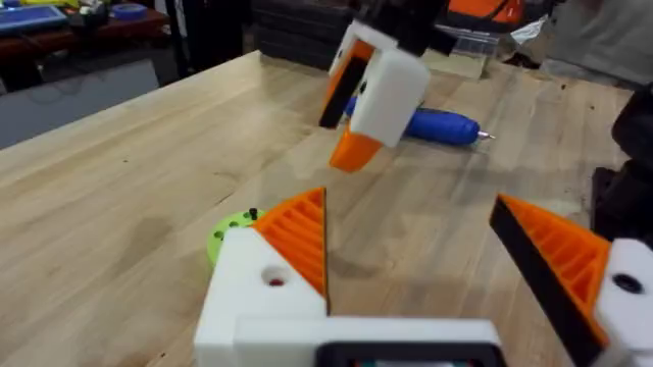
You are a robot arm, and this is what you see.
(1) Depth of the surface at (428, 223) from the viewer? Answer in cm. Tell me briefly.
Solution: The surface at (428, 223) appears at a camera distance of 42.8 cm.
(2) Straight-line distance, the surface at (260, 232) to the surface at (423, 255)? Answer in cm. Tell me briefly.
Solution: distance from the surface at (260, 232) to the surface at (423, 255) is roughly 29.0 cm
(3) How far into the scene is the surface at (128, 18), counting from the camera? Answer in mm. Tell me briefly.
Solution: The z-distance from the camera to the surface at (128, 18) is 1388 mm.
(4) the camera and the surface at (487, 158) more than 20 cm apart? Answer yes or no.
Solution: Yes.
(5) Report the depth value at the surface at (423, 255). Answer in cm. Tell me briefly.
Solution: The camera sees the surface at (423, 255) at a depth of 38.9 cm.
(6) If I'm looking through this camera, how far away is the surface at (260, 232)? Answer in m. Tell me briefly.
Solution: The depth of the surface at (260, 232) is 0.134 m.
